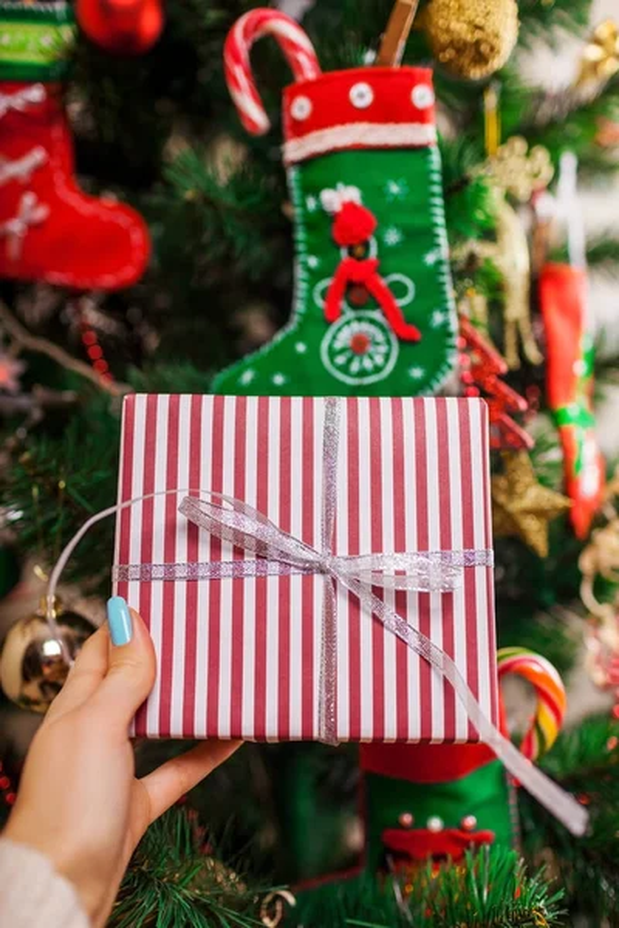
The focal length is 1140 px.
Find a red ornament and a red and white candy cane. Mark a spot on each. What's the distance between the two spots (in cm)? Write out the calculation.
Red ornament: at (571, 388), depth ≈ 69.2 cm
Red and white candy cane: at (242, 61), depth ≈ 61.4 cm
Gap across the image ≈ 26.1 cm
Depth gap = 69.2 - 61.4 = 7.8 cm
Straight-line distance = sqrt(gap across the image^2 + depth gap^2) = sqrt(26.1^2 + 7.8^2) = 27.2 cm
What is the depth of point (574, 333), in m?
0.70
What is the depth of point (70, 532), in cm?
60.2
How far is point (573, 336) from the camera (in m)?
0.70
